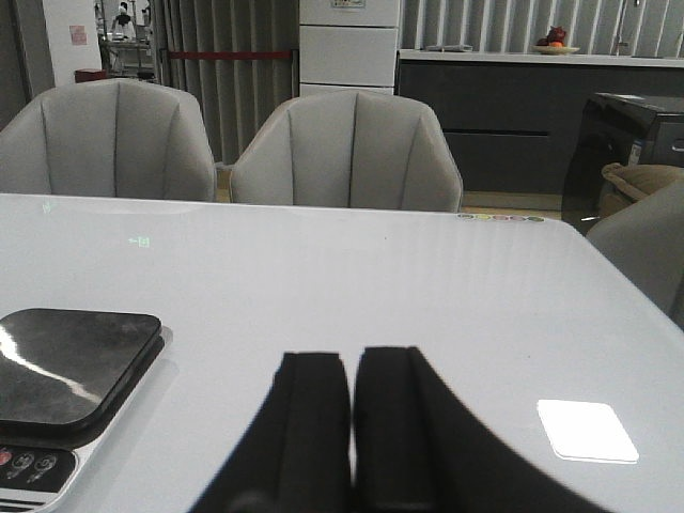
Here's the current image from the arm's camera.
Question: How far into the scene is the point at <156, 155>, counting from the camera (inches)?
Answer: Roughly 45.3 inches from the viewpoint.

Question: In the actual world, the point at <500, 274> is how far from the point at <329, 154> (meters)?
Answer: Around 0.597 meters, point to point.

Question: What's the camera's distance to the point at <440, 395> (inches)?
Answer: Roughly 3.9 inches.

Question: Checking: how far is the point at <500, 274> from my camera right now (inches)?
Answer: Close to 26.0 inches.

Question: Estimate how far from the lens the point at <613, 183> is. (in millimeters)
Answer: 1551 millimeters, roughly.

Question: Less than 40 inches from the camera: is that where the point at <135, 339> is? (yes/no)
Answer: Yes.

